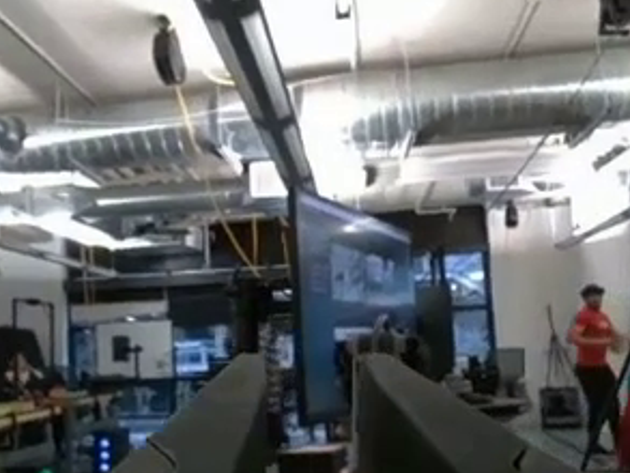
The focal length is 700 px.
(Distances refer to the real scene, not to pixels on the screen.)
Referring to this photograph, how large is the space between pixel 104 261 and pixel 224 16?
3167mm

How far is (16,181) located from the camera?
13.308ft

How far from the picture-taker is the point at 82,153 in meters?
3.677

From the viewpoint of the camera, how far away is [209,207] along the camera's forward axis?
180.12 inches

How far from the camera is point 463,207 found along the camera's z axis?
4756mm

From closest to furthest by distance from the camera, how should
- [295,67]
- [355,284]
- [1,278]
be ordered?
1. [355,284]
2. [295,67]
3. [1,278]

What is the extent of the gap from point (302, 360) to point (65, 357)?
395.8 centimetres

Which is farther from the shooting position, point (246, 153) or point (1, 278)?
point (1, 278)

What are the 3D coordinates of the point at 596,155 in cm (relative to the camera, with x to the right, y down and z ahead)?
(158.4, -45.1, 412.3)

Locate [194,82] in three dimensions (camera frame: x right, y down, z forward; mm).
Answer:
(-622, -781, 3562)

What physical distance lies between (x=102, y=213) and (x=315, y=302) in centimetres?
367.1

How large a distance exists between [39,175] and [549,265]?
3.184 metres

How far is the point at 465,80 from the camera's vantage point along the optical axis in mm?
3373

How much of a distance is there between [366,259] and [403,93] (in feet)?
7.034

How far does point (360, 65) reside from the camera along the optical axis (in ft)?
11.358

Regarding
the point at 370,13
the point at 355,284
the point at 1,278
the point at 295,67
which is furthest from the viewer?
the point at 1,278

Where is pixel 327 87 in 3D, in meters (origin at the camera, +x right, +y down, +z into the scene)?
(0.053, -0.726, 3.466)

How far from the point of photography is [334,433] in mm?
1125

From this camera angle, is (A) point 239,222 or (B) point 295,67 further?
(A) point 239,222

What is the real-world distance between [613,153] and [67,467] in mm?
3549

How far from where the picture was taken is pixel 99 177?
3.901 metres

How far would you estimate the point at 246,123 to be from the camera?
11.579ft

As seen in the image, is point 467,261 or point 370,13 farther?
point 467,261
